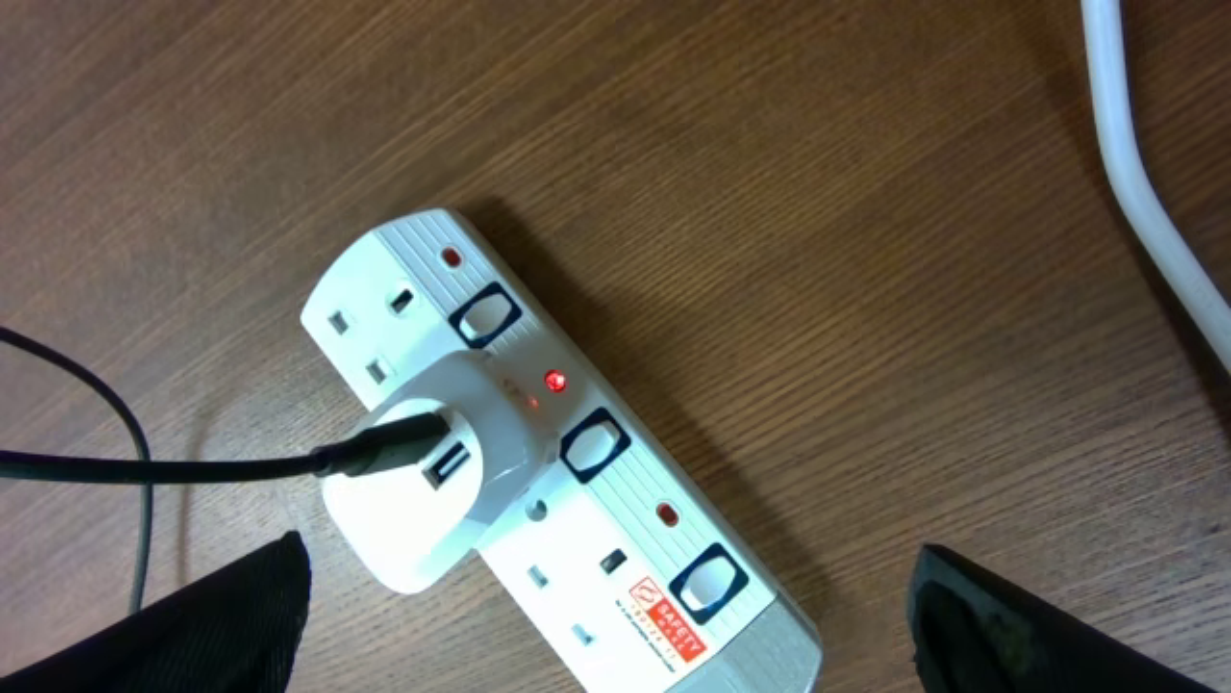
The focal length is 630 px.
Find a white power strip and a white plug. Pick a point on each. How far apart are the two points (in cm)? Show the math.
White power strip: pixel (664, 615), depth ≈ 18.7 cm
White plug: pixel (416, 511), depth ≈ 17.0 cm
Gap in the image plane ≈ 7.8 cm
Depth gap = 18.7 − 17.0 = 1.7 cm
Distance = √(gap in the image plane² + depth gap²) = √(7.8² + 1.7²) = 8.0 cm
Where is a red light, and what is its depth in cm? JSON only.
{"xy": [552, 378], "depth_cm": 20.0}
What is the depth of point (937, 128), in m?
0.188
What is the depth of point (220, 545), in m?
0.259
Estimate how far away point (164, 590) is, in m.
0.268
